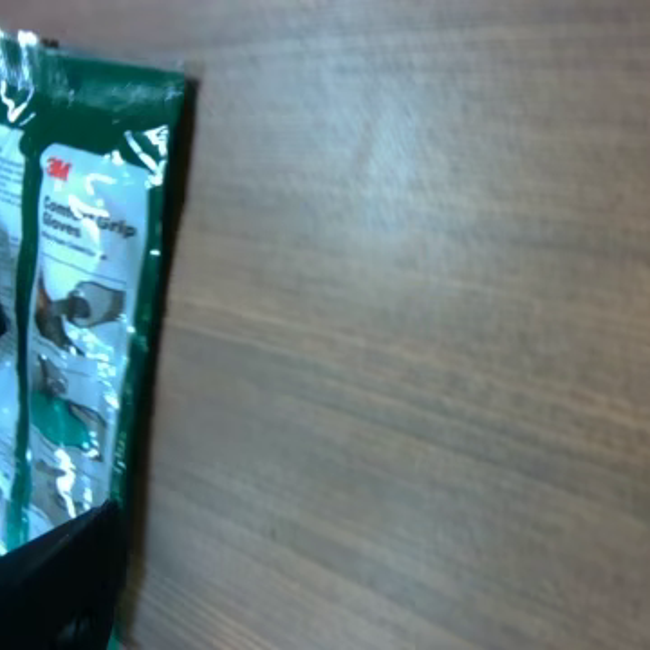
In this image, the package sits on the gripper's left.
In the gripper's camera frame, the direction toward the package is up.
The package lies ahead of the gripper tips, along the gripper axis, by 19.7 cm.
